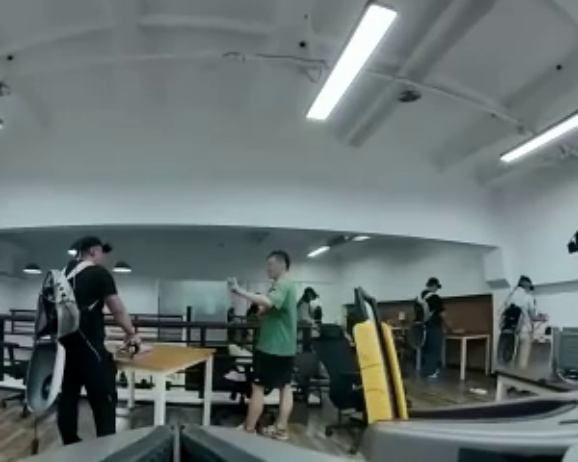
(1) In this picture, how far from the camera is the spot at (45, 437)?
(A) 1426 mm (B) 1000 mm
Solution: A
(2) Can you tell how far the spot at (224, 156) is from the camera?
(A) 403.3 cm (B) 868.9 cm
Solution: A
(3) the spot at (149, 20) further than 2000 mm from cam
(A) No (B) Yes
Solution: B
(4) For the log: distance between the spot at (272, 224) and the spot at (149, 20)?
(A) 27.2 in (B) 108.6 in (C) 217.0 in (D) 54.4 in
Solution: B
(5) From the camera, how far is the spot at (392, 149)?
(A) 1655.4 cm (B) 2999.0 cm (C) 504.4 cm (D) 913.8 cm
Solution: C
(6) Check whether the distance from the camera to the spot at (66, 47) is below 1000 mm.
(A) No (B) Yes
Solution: A
